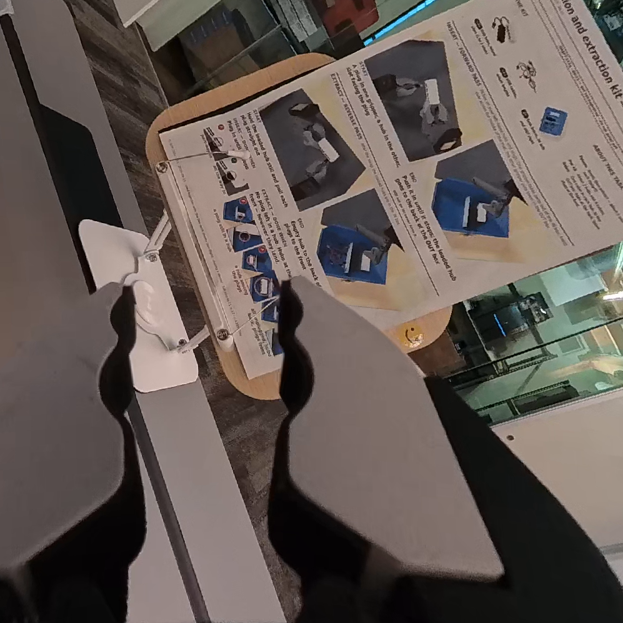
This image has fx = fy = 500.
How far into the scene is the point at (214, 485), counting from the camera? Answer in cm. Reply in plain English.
Roughly 61.7 cm from the viewpoint.

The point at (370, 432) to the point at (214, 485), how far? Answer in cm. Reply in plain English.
The distance is about 58.5 cm.

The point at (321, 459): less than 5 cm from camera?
nope

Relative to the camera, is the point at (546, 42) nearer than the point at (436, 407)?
nope

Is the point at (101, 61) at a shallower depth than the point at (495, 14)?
nope

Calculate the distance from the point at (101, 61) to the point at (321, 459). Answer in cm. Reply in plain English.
Roughly 306.4 cm in a straight line.

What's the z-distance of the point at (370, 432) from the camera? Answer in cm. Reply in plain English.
That's 8.5 cm.

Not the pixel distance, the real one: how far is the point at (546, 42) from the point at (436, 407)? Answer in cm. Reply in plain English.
About 57.1 cm, straight-line.

